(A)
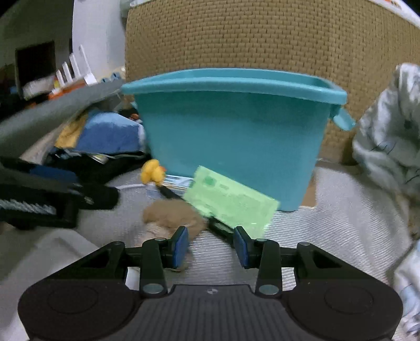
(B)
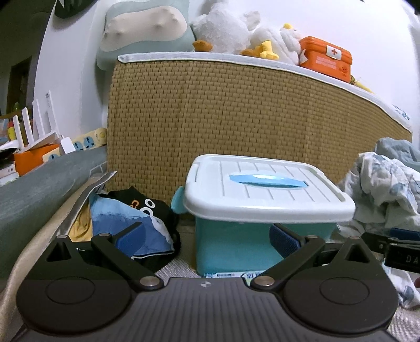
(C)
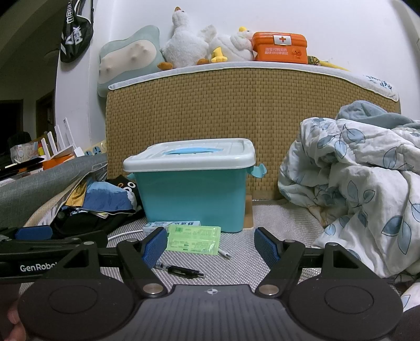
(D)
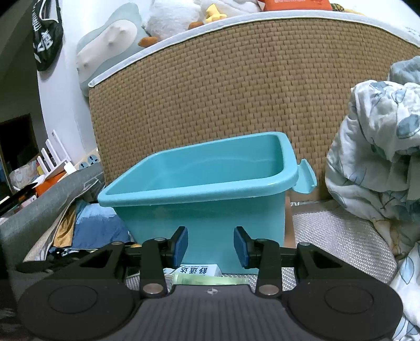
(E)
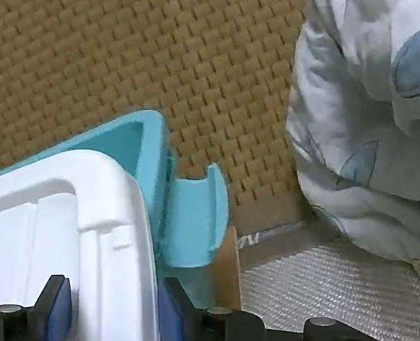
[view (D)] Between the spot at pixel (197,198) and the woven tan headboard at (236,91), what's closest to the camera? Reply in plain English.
Of the spot at pixel (197,198) and the woven tan headboard at (236,91), the lower depth value goes to the spot at pixel (197,198).

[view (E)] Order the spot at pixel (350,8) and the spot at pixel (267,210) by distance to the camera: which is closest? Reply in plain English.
Of the spot at pixel (350,8) and the spot at pixel (267,210), the lower depth value goes to the spot at pixel (350,8).

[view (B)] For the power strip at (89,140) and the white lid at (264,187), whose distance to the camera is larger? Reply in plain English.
When the power strip at (89,140) and the white lid at (264,187) are compared by camera distance, the farther is the power strip.

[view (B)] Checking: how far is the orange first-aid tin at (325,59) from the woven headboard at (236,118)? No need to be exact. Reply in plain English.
The estimated distance from the woven headboard at (236,118) to the orange first-aid tin at (325,59) is 15 in.

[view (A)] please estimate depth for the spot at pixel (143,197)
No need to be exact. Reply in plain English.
The estimated depth of the spot at pixel (143,197) from the camera is 11 in.

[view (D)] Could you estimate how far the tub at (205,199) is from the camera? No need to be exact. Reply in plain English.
Looking through the camera, the tub at (205,199) is about 7 in away.

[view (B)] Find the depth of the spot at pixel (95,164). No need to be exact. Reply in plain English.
The picture puts the spot at pixel (95,164) at a depth of 16 in.

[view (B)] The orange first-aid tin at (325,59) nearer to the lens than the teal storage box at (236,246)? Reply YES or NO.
NO

